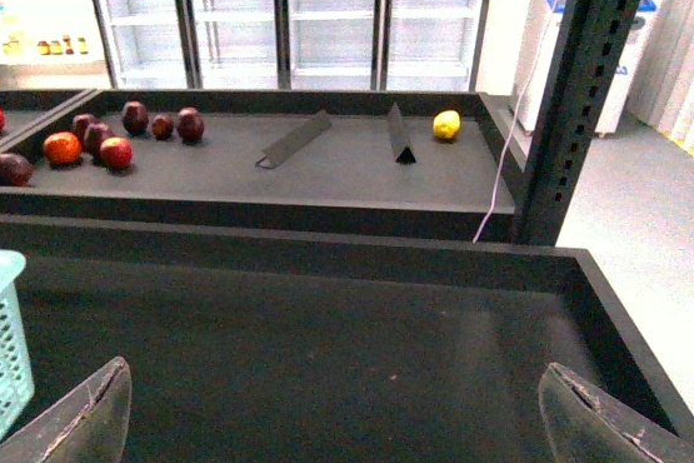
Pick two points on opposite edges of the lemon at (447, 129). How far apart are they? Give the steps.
Actual size ≈ 8.4 cm
Endpoints: (447, 110), (447, 142)
Size in pixels = 142 - 110 = 32 px
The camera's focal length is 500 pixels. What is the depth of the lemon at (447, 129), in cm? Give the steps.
Distance from the camera = focal length · actual size / size in pixels = 500 · 8.4 / 32 = 131.2 cm
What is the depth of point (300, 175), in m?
1.148
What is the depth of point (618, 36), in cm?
59.2
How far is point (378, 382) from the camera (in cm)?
63.3
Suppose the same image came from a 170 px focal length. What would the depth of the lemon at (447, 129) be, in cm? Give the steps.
Distance from the camera = focal length · actual size / size in pixels = 170 · 8.4 / 32 = 44.6 cm
